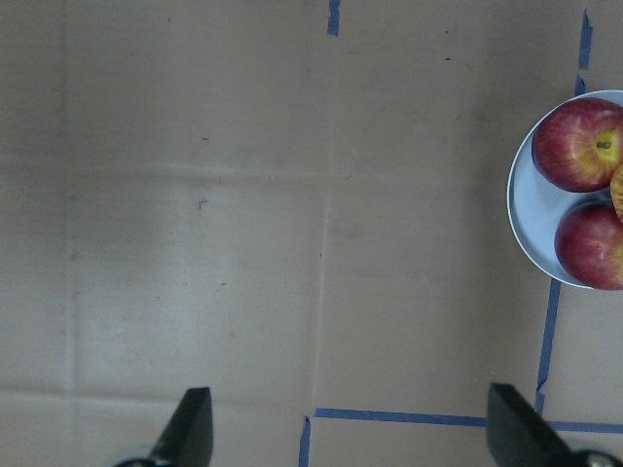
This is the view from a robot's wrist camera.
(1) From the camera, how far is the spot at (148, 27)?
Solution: It's about 41.6 cm away.
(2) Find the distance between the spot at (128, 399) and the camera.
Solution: The spot at (128, 399) sits about 46.0 cm away.
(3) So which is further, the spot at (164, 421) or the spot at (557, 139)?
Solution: Looks like the spot at (164, 421).
